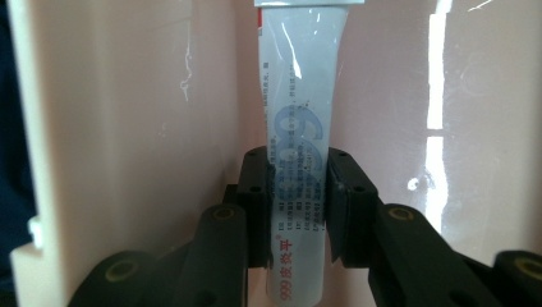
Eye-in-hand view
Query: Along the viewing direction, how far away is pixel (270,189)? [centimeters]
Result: 9.1 cm
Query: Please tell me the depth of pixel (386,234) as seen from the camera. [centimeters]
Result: 6.5 cm
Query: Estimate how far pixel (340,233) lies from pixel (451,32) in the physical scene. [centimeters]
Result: 11.6 cm
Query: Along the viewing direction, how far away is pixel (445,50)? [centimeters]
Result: 13.3 cm
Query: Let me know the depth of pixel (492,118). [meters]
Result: 0.130 m
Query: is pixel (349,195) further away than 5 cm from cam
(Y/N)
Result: Y
